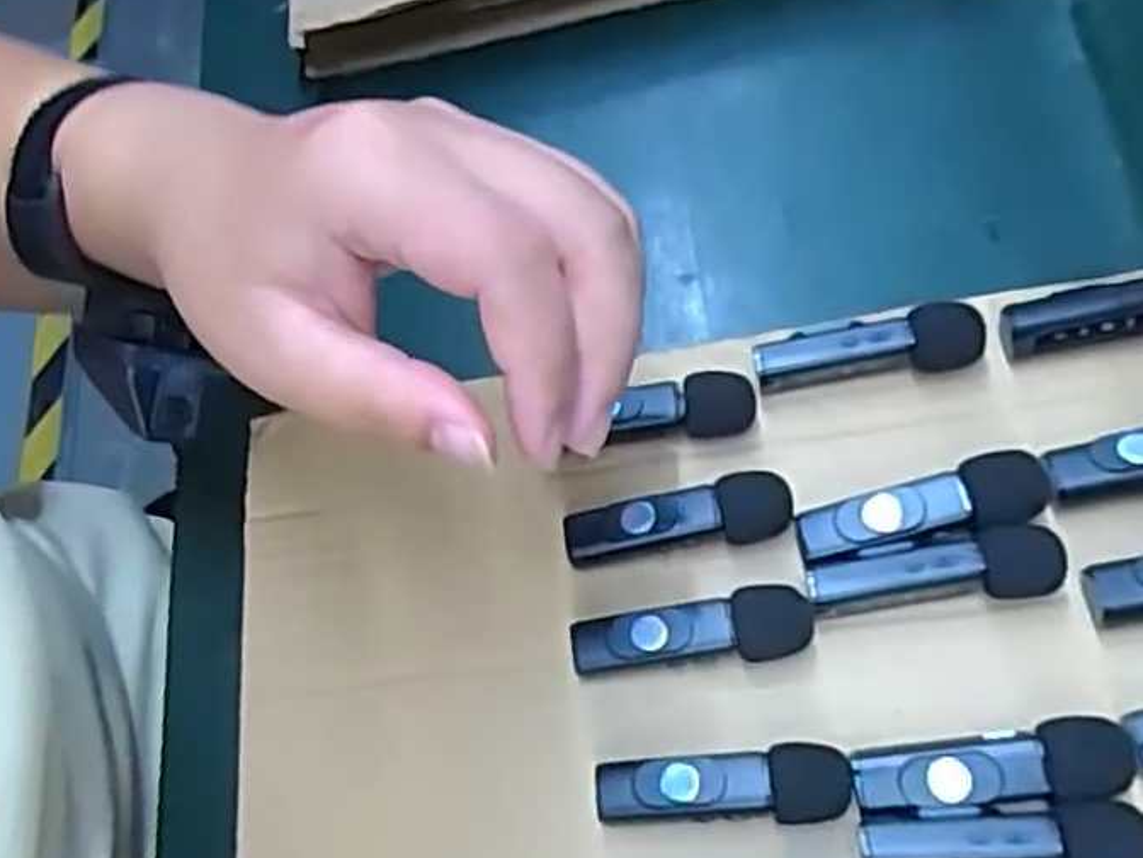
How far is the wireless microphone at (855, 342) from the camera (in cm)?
33.7
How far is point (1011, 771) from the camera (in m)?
0.275
